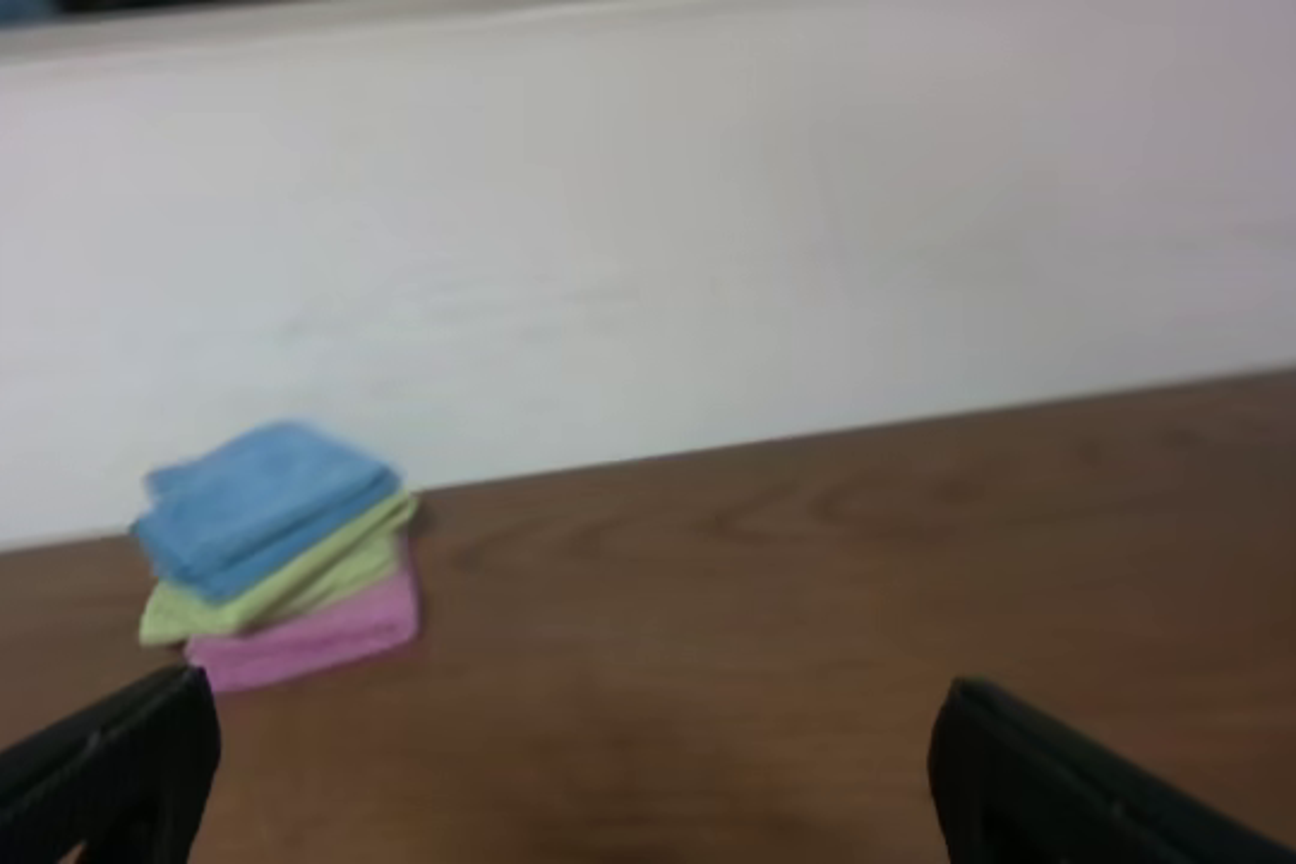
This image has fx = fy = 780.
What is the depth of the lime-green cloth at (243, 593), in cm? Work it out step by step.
Physical size ≈ 18.3 cm
Endpoints: (139, 632), (395, 537)
Size in pixels = √((395 − 139)² + (632 − 537)²) = 273 px
Depth = focal length × physical size / size in pixels = 780 × 18.3 / 273 = 52.3 cm
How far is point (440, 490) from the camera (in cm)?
69.8
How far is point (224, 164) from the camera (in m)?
0.592
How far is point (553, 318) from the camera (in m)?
0.675
